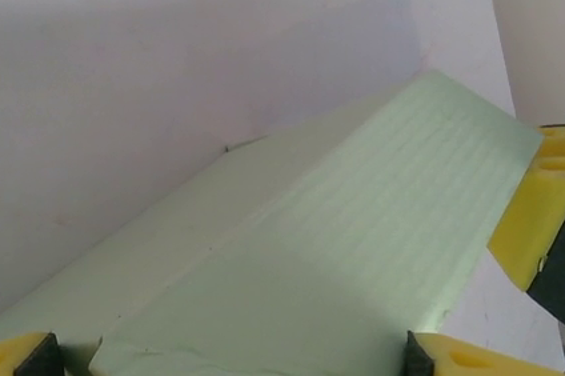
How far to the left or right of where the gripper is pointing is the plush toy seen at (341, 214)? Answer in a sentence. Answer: I can't answer that: there isn't a plush toy in the photo.
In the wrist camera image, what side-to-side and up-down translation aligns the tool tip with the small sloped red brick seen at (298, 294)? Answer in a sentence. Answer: This photo doesn't show any small sloped red brick.
